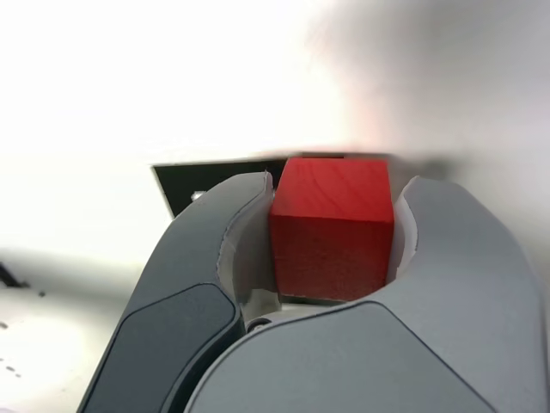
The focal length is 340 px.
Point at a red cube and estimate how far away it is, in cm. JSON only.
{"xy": [331, 227], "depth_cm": 10.5}
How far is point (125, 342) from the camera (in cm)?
6.5
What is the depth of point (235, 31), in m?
0.126
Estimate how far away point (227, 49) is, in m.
0.131
